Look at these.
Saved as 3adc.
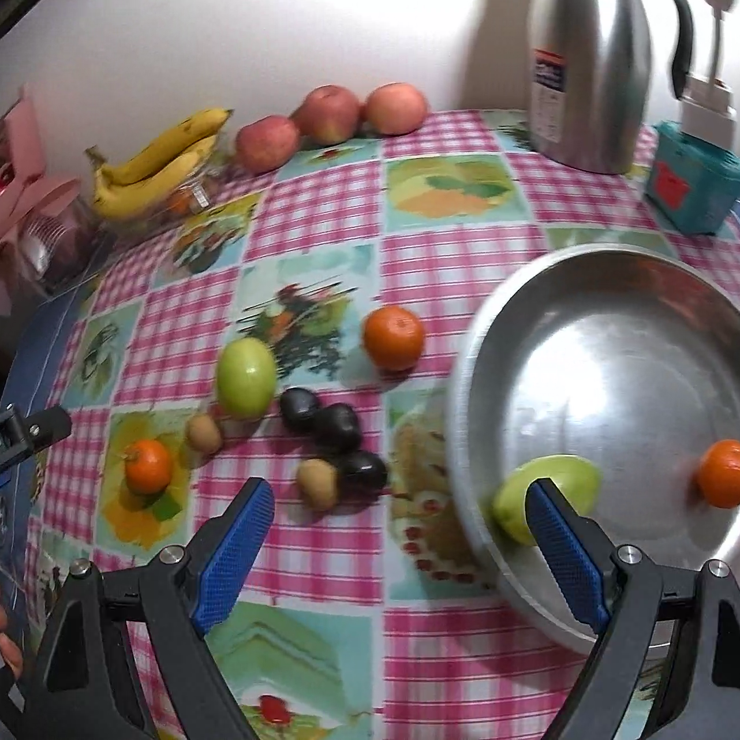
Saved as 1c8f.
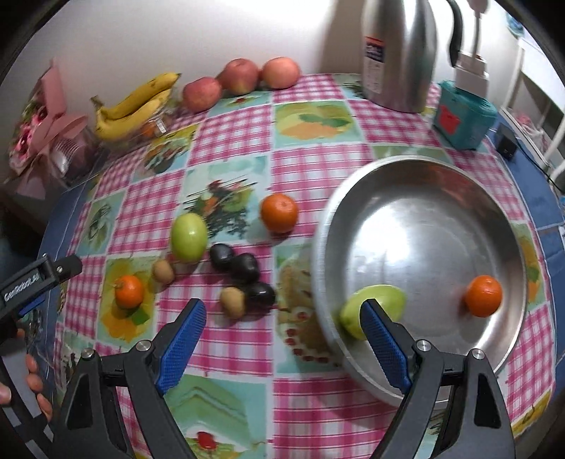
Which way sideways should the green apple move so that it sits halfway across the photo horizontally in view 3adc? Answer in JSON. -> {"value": "right"}
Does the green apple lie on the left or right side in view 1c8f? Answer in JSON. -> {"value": "left"}
